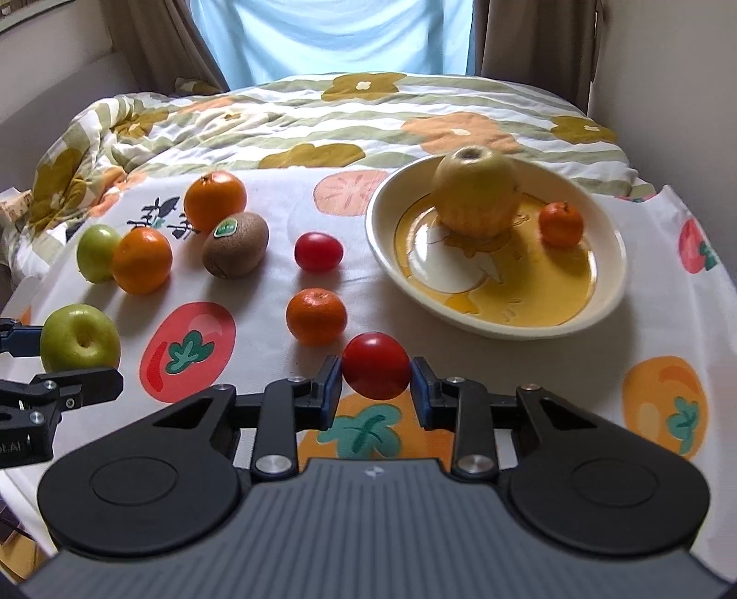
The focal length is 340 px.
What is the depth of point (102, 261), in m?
0.244
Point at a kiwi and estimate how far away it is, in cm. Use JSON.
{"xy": [234, 248], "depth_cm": 23.4}
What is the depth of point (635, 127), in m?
0.791
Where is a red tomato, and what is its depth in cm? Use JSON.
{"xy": [374, 362], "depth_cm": 13.2}
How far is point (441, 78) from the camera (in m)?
1.024
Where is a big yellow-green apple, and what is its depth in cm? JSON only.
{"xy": [98, 242], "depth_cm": 24.1}
